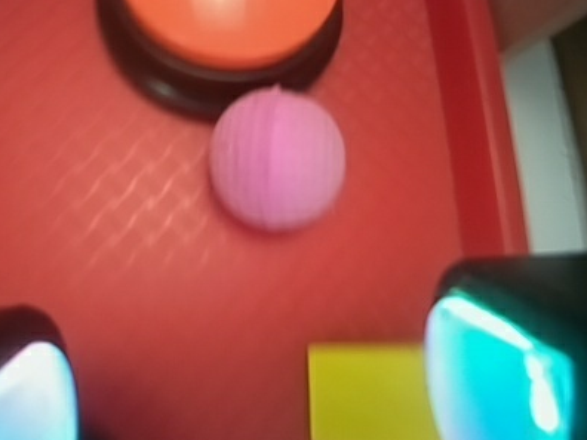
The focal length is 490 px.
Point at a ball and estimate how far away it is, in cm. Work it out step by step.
Pixel: (277, 150)
Edge pixels: (277, 88), (277, 230)
Apparent size = 230 - 88 = 142 px
Physical size ~ 4.2 cm
Distance from the camera = focal length * physical size / apparent size = 490 * 4.2 / 142 = 14.5 cm
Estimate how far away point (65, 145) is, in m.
0.16
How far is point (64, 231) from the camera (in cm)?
15.4
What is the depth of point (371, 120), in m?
0.18
